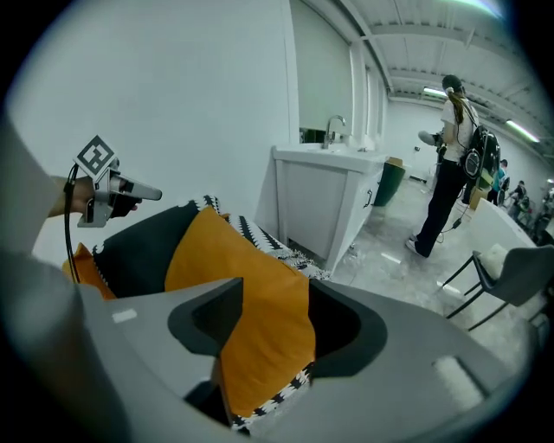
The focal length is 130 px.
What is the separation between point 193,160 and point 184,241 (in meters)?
0.336

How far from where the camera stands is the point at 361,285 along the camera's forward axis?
0.779 meters

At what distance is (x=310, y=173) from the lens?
2.033 ft

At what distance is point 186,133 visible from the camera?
399 mm

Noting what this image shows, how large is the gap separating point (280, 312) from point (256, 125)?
29.35 inches

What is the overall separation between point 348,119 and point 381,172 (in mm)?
1218

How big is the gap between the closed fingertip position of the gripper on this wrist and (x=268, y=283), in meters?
0.105

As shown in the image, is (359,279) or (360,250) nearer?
(359,279)

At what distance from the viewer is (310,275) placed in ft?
0.970

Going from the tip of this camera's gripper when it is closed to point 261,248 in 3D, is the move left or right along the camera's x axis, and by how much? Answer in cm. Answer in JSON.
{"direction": "left", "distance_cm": 3.7}

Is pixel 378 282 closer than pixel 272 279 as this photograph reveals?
No

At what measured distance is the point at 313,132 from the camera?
1.200 m

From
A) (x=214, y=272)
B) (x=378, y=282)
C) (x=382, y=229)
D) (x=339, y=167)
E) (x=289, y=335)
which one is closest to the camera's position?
(x=289, y=335)

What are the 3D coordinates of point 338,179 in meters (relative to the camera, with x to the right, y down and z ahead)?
(0.268, -0.168, 0.526)

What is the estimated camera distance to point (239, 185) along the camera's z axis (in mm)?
657

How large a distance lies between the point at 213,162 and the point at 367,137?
2.737 m

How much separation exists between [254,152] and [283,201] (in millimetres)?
341

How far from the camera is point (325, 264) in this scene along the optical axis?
2.579 ft

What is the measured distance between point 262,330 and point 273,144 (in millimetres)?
801

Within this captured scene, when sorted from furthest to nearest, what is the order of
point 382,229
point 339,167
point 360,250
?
point 382,229 > point 360,250 > point 339,167

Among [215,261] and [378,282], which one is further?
[378,282]

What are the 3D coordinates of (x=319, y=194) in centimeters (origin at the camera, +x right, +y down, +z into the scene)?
(21.4, -12.0, 63.3)

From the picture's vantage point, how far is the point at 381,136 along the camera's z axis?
271.4 cm

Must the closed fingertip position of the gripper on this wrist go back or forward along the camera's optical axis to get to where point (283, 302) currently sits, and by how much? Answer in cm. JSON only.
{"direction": "forward", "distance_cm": 6.6}

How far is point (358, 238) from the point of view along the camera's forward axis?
3.854ft

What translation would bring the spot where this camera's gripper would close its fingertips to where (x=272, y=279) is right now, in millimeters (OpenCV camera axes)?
(-1, 47, 98)

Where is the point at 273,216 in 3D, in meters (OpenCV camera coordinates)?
(-0.028, -0.011, 0.921)
